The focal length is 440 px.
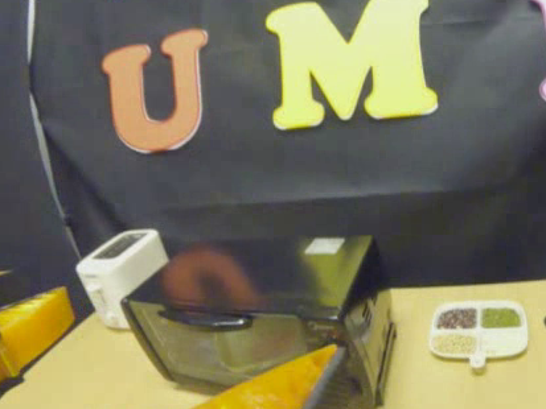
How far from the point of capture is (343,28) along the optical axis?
838mm

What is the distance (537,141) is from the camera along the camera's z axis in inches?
27.67

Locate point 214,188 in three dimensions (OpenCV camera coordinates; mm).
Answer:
(-141, -42, 1003)

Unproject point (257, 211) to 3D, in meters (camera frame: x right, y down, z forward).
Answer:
(-0.038, 0.019, 0.984)

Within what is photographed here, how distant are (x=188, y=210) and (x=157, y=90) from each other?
33.6 centimetres

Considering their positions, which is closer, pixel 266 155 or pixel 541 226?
pixel 541 226

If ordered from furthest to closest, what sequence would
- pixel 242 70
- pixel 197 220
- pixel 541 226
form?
1. pixel 197 220
2. pixel 242 70
3. pixel 541 226

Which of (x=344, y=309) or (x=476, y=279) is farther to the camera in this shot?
(x=476, y=279)

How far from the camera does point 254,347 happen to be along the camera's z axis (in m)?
0.513

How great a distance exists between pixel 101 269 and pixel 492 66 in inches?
36.46

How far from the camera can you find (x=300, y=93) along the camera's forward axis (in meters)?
0.895

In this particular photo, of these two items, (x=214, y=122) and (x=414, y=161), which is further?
(x=214, y=122)

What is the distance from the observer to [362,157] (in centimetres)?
87.1

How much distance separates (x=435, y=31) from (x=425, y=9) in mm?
61

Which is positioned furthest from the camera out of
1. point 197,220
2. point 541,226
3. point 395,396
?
point 197,220

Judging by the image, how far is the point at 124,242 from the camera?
0.983 meters

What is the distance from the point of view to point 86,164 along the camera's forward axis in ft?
3.733

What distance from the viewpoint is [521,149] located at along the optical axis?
722 millimetres

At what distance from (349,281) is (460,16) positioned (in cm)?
64.3

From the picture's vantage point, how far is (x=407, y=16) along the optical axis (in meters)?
0.769

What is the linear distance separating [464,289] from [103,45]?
1.137 metres

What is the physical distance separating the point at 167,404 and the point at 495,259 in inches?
28.96

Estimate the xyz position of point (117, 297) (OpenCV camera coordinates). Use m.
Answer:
(-0.351, 0.214, 0.844)
